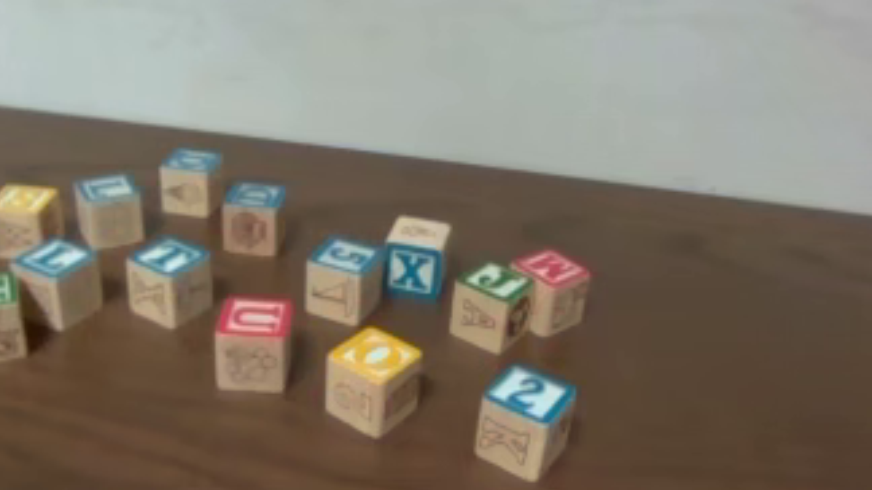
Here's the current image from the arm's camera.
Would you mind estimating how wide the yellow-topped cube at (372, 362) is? 3.8 cm, roughly.
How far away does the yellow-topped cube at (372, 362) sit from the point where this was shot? 36.3 cm, roughly.
